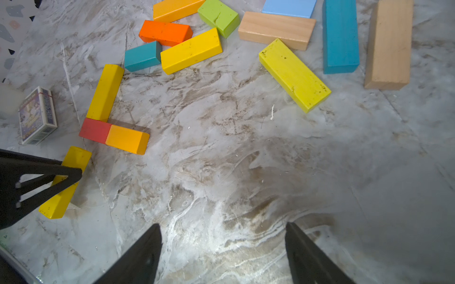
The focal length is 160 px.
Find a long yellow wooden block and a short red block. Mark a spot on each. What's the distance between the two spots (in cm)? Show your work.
Long yellow wooden block: at (108, 86), depth ~ 25.7 cm
Short red block: at (95, 129), depth ~ 24.4 cm
Offset in the image plane ~ 6.7 cm
Depth offset = 25.7 - 24.4 = 1.3 cm
Distance = sqrt(offset in the image plane**2 + depth offset**2) = sqrt(6.7**2 + 1.3**2) = 6.8 cm
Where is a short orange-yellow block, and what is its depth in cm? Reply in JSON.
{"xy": [130, 140], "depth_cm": 22.2}
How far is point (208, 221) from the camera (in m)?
0.187
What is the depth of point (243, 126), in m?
0.198
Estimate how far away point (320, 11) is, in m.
0.200
